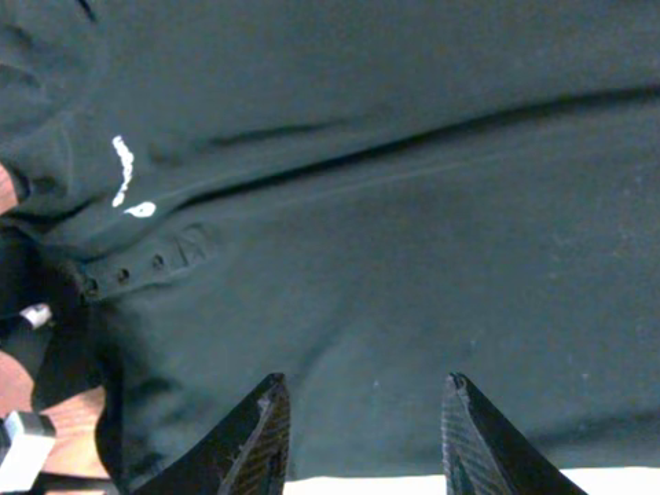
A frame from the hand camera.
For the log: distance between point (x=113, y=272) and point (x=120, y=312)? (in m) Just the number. 0.037
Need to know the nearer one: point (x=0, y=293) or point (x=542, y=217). point (x=542, y=217)
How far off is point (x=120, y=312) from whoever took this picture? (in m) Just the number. 0.414
